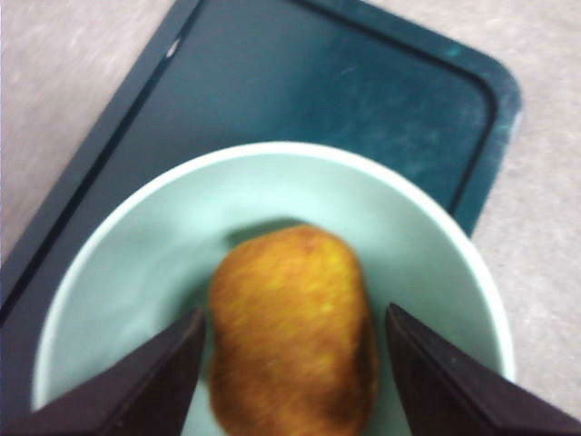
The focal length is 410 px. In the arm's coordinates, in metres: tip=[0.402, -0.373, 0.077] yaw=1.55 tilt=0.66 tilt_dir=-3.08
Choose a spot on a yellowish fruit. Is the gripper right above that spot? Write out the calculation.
Yellowish fruit: pixel (292, 331)
Where the gripper would land: (300, 317)
Error right in the image ~ -0.003 m
Error up in the image ~ -0.004 m
Image right, in the arm's axes = (cos(yaw), sin(yaw)) = (cos(1.55), sin(1.55)) = (0.021, 1.000)
Image up, in the arm's axes = (-sin(yaw), cos(yaw)) = (-1.000, 0.021)
Move = error right * image right + error up * image up = -0.003 * (0.021, 1.000) + (-0.004) * (-1.000, 0.021) = (0.004, -0.003) m
Goal = tip + move = (0.402, -0.373) + (0.004, -0.003) = (0.406, -0.376) m
Distance to move = sqrt(0.004**2 + (-0.003)**2) = 0.005 m
Lined up (within 0.02 m)? 0.005 < 0.02, so yes
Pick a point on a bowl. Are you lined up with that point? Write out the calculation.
Bowl: pixel (146, 263)
Where the gripper would land: (300, 317)
Error right in the image ~ -0.051 m
Error up in the image ~ 0.018 m
Image right, in the arm's axes = (cos(yaw), sin(yaw)) = (cos(1.55), sin(1.55)) = (0.021, 1.000)
Image up, in the arm's axes = (-sin(yaw), cos(yaw)) = (-1.000, 0.021)
Move = error right * image right + error up * image up = -0.051 * (0.021, 1.000) + 0.018 * (-1.000, 0.021) = (-0.019, -0.051) m
Goal = tip + move = (0.402, -0.373) + (-0.019, -0.051) = (0.383, -0.424) m
Distance to move = sqrt((-0.019)**2 + (-0.051)**2) = 0.054 m
Lined up (within 0.02 m)? 0.054 >= 0.02, so no
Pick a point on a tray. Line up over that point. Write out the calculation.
Tray: pixel (300, 82)
Where the gripper would land: (300, 317)
Error right in the image ~ -0.002 m
Error up in the image ~ 0.108 m
Image right, in the arm's axes = (cos(yaw), sin(yaw)) = (cos(1.55), sin(1.55)) = (0.021, 1.000)
Image up, in the arm's axes = (-sin(yaw), cos(yaw)) = (-1.000, 0.021)
Move = error right * image right + error up * image up = -0.002 * (0.021, 1.000) + 0.108 * (-1.000, 0.021) = (-0.108, 0.000) m
Goal = tip + move = (0.402, -0.373) + (-0.108, 0.000) = (0.294, -0.373) m
Distance to move = sqrt((-0.108)**2 + 0.000**2) = 0.108 m
Lined up before the move (within 0.02 m)? 0.108 >= 0.02, so no
